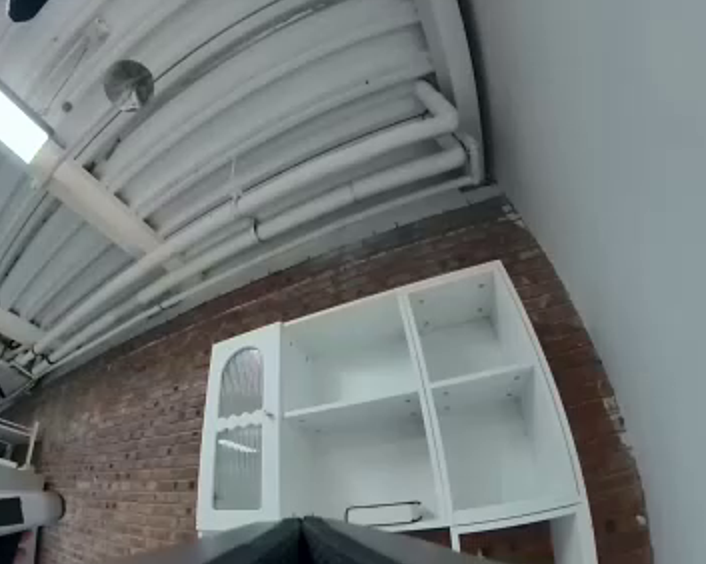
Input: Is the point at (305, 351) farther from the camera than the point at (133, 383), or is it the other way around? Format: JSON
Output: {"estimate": "point at (133, 383)"}
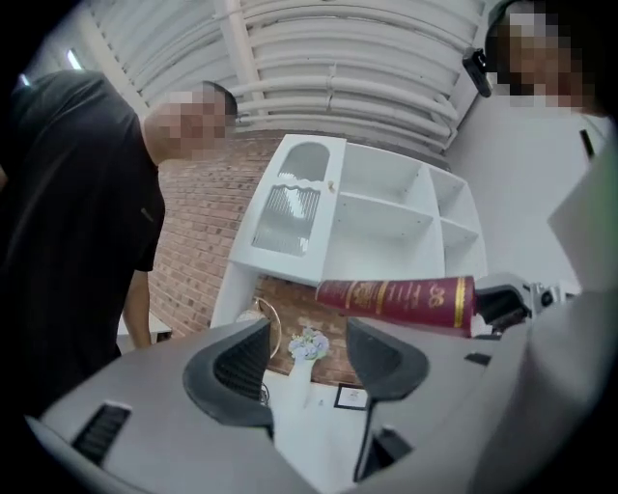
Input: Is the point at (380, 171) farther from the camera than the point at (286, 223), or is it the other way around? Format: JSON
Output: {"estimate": "point at (380, 171)"}
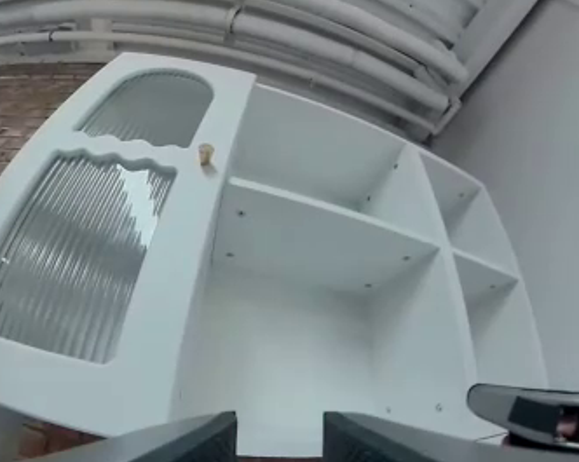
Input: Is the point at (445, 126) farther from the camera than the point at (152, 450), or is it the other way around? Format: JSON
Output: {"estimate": "point at (445, 126)"}
